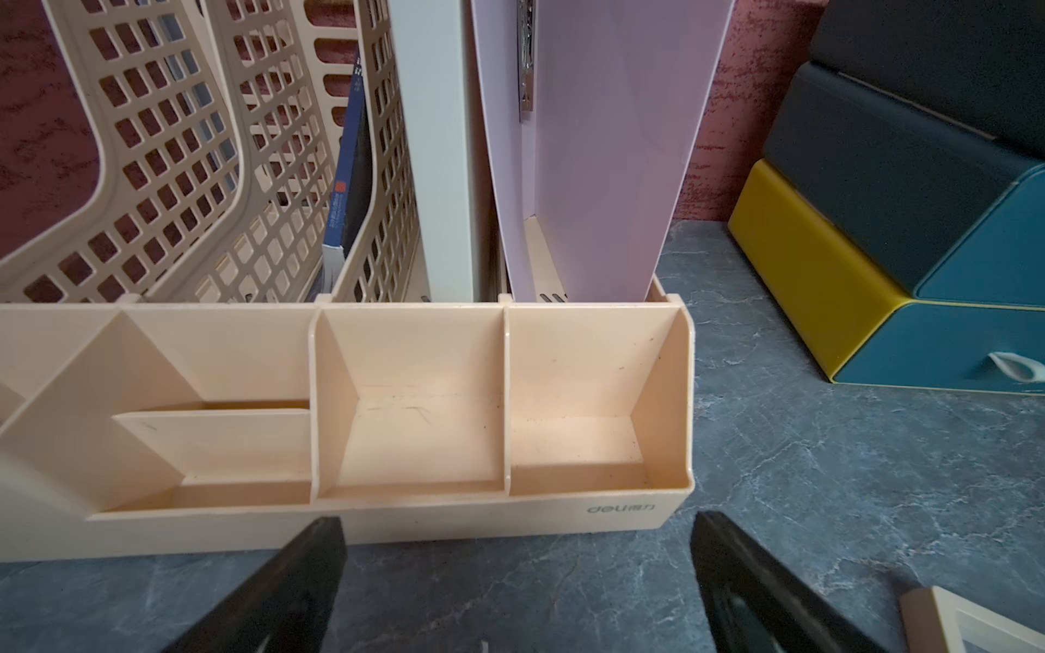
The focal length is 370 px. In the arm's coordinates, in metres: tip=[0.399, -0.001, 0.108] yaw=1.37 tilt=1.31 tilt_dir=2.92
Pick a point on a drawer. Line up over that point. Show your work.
Drawer: pixel (934, 253)
Spot straight below the gripper: (505, 624)
Error right in the image ≈ 0.236 m
Error up in the image ≈ 0.141 m
Image right, in the arm's axes = (cos(yaw), sin(yaw)) = (cos(1.37), sin(1.37)) = (0.199, 0.980)
Image up, in the arm's axes = (-sin(yaw), cos(yaw)) = (-0.980, 0.199)
Move = error right · image right + error up · image up = 0.236 · (0.199, 0.980) + 0.141 · (-0.980, 0.199) = (-0.091, 0.259) m
Target = tip + move = (0.399, -0.001) + (-0.091, 0.259) = (0.308, 0.258) m
Length of the move = √((-0.091)² + 0.259²) = 0.275 m
Already lined up (within 0.02 m)? 0.275 ≥ 0.02, so no
